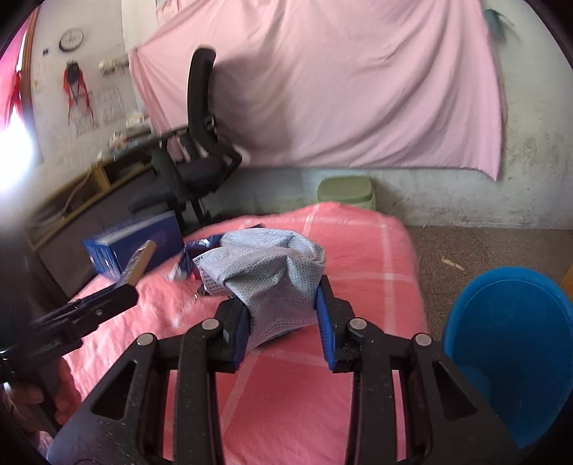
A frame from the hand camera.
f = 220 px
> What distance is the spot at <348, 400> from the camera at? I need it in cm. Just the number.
10.8
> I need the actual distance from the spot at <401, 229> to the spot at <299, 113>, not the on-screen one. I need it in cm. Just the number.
77.3
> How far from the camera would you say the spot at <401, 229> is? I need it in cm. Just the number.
29.1
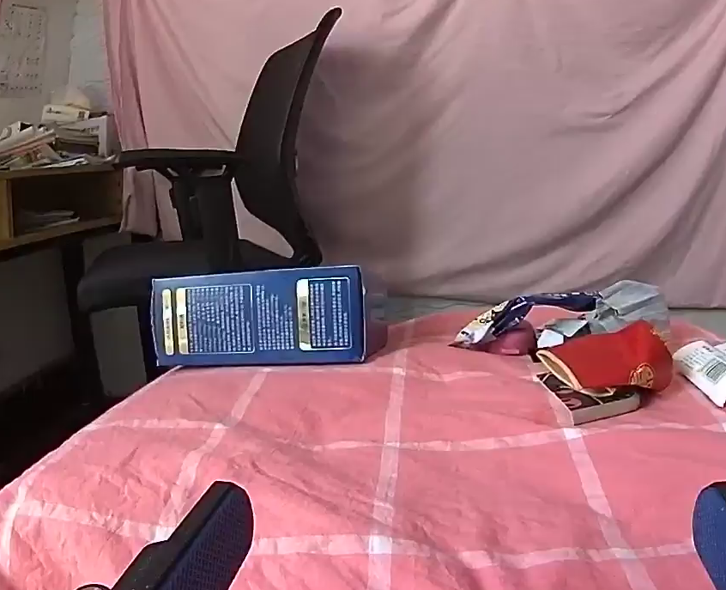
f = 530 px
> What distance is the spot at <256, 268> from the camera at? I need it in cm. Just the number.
91.3
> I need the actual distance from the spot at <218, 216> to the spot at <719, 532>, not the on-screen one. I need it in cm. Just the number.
81.1
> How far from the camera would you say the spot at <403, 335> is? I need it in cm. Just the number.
52.9
